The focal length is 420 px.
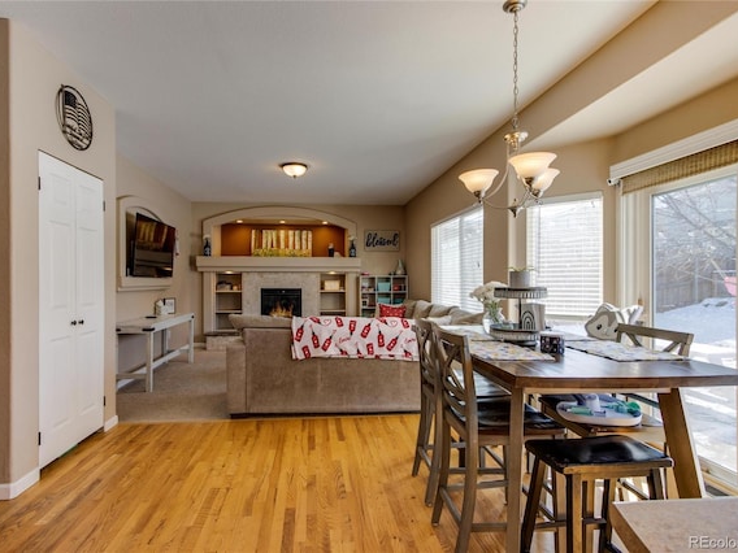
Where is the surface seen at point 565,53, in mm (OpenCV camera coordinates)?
(1250, -1418, 2688)

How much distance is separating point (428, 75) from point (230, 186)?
14.0 ft

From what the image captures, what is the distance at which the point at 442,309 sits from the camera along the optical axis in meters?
5.36

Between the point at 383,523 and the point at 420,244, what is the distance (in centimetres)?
545

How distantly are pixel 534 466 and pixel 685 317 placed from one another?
2008mm

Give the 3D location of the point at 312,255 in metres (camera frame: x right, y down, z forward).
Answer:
(-1.14, -0.43, 8.34)

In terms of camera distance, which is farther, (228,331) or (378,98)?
(228,331)

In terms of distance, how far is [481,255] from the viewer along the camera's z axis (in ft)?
15.5

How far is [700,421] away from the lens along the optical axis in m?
2.80

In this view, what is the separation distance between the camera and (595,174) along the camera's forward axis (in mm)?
3580

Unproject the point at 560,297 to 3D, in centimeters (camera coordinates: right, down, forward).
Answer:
(174, 20, 383)

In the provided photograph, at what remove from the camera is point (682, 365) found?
1.67 m

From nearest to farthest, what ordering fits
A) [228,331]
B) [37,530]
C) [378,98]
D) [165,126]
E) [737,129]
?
[37,530], [737,129], [378,98], [165,126], [228,331]

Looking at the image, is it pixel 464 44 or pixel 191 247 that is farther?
pixel 191 247

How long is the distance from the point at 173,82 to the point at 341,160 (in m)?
2.31

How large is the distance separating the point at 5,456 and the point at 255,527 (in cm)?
149

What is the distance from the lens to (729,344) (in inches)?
103

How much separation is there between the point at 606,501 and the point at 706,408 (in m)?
1.49

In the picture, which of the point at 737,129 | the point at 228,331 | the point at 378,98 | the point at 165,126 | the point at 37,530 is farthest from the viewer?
the point at 228,331

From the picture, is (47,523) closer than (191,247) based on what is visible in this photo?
Yes

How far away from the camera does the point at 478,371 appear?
1.91 m

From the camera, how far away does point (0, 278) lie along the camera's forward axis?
224cm

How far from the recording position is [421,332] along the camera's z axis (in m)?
2.38
